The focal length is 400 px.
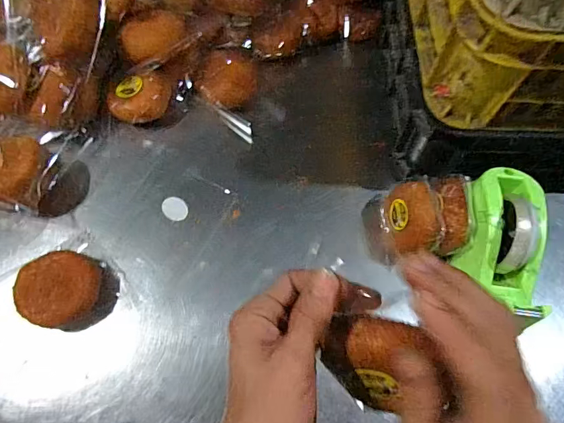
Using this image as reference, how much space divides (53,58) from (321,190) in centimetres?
39.7

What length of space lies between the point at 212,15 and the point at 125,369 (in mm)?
498

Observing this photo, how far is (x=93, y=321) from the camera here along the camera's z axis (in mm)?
483

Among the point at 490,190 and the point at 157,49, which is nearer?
the point at 490,190

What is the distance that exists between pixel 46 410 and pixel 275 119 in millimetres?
486

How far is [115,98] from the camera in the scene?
567 millimetres

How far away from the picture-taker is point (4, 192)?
1.665 ft

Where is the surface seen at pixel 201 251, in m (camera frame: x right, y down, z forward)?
(-0.106, 0.053, 0.523)

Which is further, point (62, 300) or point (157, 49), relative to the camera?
point (157, 49)

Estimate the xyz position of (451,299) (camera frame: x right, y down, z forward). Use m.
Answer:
(0.076, 0.040, 0.179)

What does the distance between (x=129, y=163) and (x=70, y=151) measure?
0.252ft

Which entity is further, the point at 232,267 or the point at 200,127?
the point at 200,127

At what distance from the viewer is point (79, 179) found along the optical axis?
1.821 feet

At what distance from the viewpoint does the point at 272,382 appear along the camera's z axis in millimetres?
210

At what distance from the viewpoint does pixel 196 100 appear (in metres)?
0.604

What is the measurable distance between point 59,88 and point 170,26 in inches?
6.81

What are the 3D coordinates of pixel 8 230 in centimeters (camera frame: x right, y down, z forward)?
(-36.1, 2.5, 52.4)

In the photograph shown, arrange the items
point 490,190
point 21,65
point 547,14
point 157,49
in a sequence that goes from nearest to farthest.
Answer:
point 547,14
point 490,190
point 21,65
point 157,49

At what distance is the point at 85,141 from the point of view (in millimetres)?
559

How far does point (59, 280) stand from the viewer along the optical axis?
464mm

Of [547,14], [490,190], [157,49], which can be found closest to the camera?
[547,14]

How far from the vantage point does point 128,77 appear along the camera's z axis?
56.5 cm

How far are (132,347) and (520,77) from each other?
51.0 centimetres
